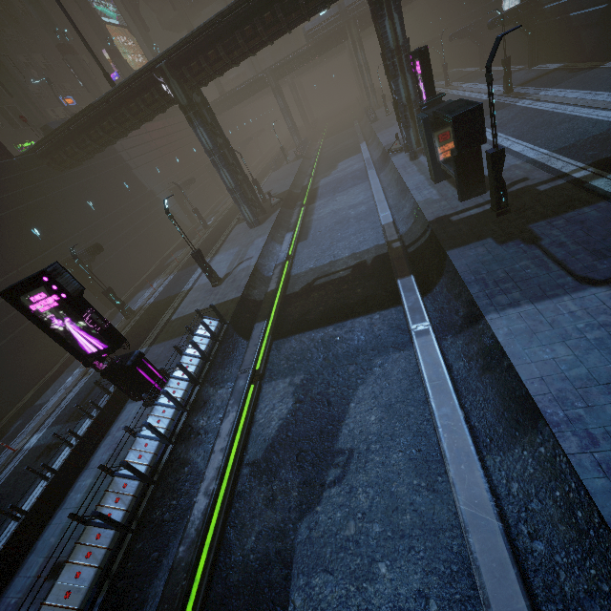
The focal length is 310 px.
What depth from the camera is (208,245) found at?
27922mm

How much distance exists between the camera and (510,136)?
17.7 m

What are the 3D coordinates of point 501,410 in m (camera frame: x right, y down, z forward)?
(4.60, 2.47, 7.16)

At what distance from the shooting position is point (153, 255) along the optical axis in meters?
31.9

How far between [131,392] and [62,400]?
25.4 ft

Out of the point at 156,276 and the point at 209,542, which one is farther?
the point at 156,276

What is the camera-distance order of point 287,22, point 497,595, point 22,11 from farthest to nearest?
point 22,11, point 287,22, point 497,595

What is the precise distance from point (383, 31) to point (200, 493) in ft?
79.8

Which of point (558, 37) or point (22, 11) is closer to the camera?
point (558, 37)

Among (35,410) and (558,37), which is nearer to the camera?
(35,410)

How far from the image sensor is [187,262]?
2667cm

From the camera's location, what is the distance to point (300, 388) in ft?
36.0

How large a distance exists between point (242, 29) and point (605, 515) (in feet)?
83.7

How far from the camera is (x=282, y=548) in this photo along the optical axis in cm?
723

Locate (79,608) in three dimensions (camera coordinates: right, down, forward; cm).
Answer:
(-501, 672, 677)

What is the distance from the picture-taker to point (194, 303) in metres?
18.6

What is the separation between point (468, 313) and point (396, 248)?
5522 millimetres

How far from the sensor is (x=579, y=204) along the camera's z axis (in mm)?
10492

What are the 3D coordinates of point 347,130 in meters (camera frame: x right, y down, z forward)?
(7.41, -30.54, 53.25)

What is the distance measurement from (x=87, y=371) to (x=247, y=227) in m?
16.1

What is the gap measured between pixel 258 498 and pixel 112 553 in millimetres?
3695

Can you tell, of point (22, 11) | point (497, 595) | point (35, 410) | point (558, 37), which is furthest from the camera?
point (22, 11)

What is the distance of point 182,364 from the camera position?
12273 mm
